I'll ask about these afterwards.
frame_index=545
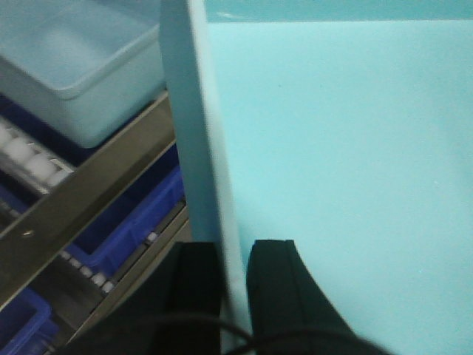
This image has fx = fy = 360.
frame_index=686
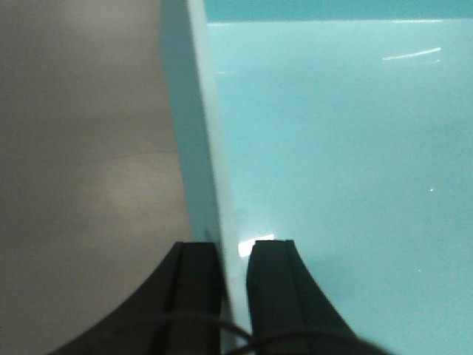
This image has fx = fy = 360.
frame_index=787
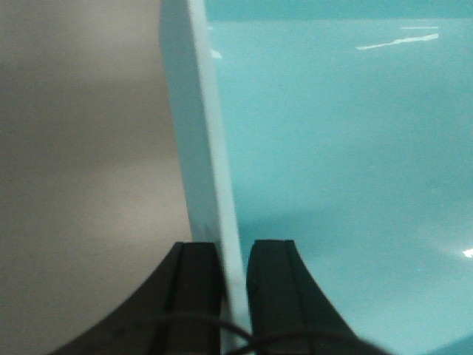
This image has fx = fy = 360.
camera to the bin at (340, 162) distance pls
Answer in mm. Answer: roughly 197 mm
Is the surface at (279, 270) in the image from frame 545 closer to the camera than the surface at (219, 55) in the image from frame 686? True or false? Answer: true
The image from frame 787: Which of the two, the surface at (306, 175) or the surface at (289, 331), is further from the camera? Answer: the surface at (306, 175)
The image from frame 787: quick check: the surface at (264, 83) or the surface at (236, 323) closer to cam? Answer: the surface at (236, 323)
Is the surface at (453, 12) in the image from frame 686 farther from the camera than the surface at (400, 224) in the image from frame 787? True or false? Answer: true
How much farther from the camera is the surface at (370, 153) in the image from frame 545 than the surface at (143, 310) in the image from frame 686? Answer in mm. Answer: 128 mm
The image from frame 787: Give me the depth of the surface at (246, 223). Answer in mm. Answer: roughly 181 mm
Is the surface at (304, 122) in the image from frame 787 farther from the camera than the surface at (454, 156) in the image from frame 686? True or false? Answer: false
